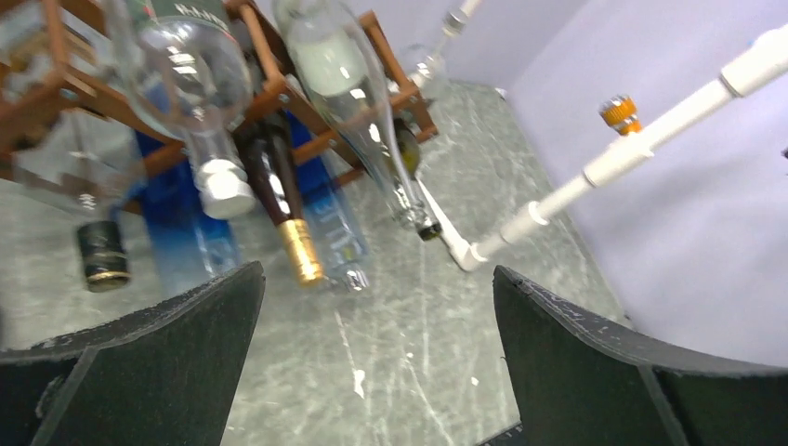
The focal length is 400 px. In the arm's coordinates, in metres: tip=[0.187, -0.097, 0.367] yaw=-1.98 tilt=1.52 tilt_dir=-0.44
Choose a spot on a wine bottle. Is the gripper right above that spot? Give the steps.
Wine bottle: pixel (181, 64)
Going straight down, the gripper lands at: (225, 421)
Offset right in the image ≈ -0.114 m
Offset up in the image ≈ 0.178 m
Image right, in the arm's axes = (cos(yaw), sin(yaw)) = (cos(-1.98), sin(-1.98)) = (-0.398, -0.917)
Image up, in the arm's axes = (-sin(yaw), cos(yaw)) = (0.917, -0.398)
Move = offset right · image right + offset up · image up = -0.114 · (-0.398, -0.917) + 0.178 · (0.917, -0.398) = (0.209, 0.034) m
New position = tip + move = (0.187, -0.097) + (0.209, 0.034) = (0.396, -0.063) m
Length of the move = √(0.209² + 0.034²) = 0.212 m
Lined up (within 0.02 m)? 0.212 ≥ 0.02, so no
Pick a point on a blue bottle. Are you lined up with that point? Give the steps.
Blue bottle: pixel (195, 248)
Going straight down, the gripper lands at: (225, 421)
Offset right in the image ≈ -0.075 m
Offset up in the image ≈ 0.130 m
Image right, in the arm's axes = (cos(yaw), sin(yaw)) = (cos(-1.98), sin(-1.98)) = (-0.398, -0.917)
Image up, in the arm's axes = (-sin(yaw), cos(yaw)) = (0.917, -0.398)
Move = offset right · image right + offset up · image up = -0.075 · (-0.398, -0.917) + 0.130 · (0.917, -0.398) = (0.149, 0.017) m
New position = tip + move = (0.187, -0.097) + (0.149, 0.017) = (0.336, -0.080) m
Length of the move = √(0.149² + 0.017²) = 0.150 m
Lined up (within 0.02 m)? 0.150 ≥ 0.02, so no
